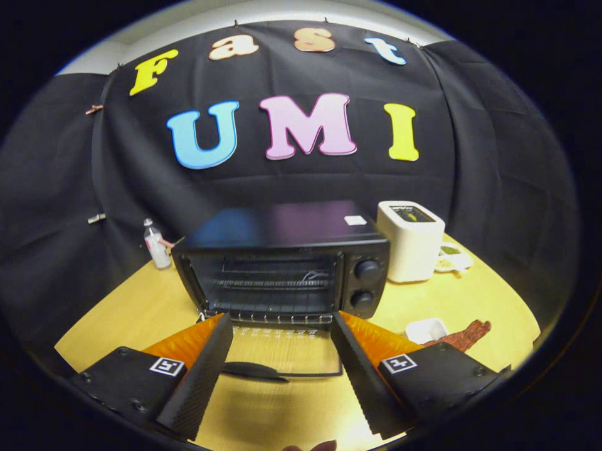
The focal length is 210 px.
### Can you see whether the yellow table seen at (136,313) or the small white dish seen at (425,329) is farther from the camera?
The yellow table.

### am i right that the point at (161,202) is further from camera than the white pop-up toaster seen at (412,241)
Yep.

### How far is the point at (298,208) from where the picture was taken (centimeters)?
About 42.5 centimeters.

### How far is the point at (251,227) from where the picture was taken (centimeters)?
About 34.7 centimeters.

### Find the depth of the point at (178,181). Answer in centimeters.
About 74.3 centimeters.

